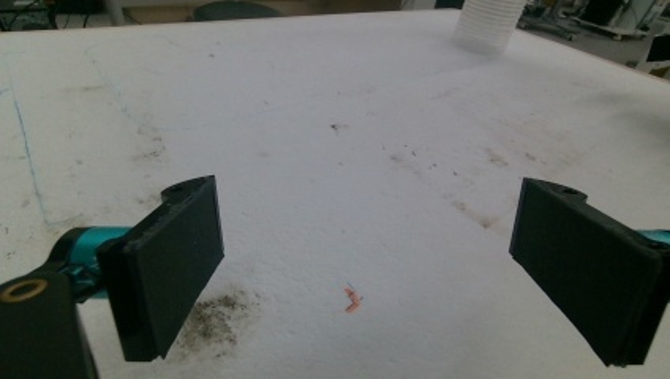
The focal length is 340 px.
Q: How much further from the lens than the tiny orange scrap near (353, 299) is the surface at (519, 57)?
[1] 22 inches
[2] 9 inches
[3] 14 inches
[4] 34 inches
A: [3] 14 inches
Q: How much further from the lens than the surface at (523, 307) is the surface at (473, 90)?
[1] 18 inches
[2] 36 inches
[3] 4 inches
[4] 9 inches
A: [4] 9 inches
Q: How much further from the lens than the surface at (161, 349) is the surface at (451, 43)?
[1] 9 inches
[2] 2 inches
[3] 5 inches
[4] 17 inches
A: [4] 17 inches
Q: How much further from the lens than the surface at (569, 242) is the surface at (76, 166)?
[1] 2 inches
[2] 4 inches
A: [2] 4 inches
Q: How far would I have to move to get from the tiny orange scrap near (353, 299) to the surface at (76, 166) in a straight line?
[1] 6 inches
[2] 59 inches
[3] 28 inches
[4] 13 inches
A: [1] 6 inches
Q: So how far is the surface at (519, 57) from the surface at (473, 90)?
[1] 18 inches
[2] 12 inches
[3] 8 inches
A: [3] 8 inches
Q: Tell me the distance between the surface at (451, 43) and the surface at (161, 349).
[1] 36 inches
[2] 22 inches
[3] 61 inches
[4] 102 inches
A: [2] 22 inches
